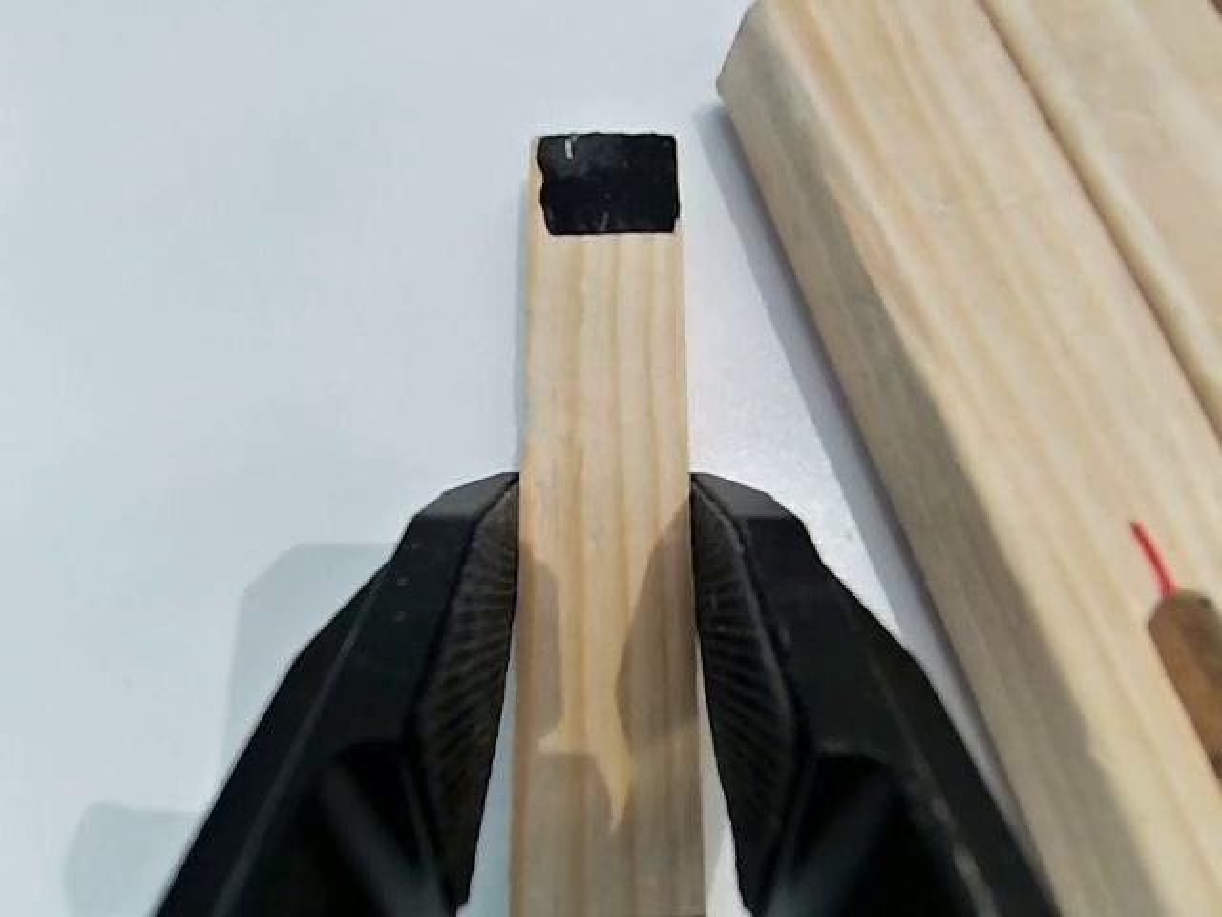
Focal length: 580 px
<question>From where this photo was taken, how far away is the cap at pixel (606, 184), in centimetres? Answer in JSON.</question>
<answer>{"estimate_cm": 10.5}</answer>
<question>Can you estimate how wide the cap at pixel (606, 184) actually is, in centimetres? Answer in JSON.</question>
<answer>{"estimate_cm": 2.4}</answer>
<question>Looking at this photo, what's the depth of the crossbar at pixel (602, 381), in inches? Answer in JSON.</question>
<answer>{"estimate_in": 3.9}</answer>
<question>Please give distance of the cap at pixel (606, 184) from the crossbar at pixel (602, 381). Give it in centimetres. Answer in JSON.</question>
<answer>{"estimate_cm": 3.7}</answer>
